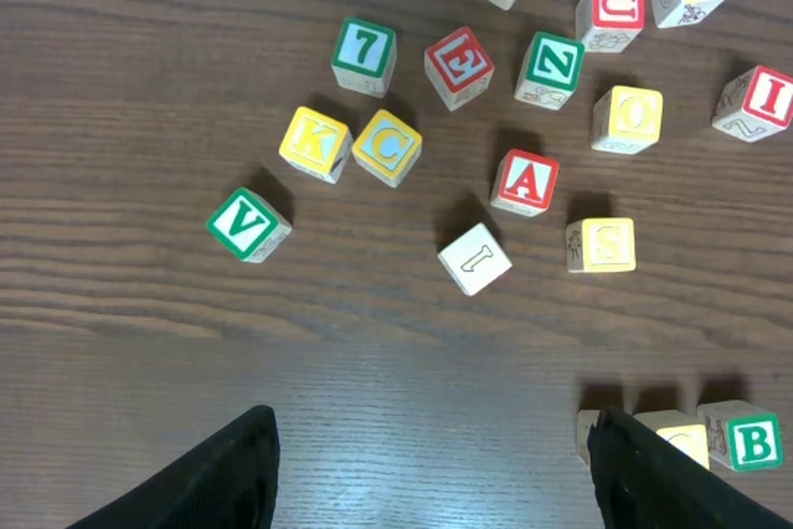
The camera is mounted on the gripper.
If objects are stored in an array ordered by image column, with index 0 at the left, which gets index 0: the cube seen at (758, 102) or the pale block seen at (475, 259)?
the pale block

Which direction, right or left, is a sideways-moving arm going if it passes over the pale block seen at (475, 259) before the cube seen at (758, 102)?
right

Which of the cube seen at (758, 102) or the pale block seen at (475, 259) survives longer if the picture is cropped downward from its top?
the pale block

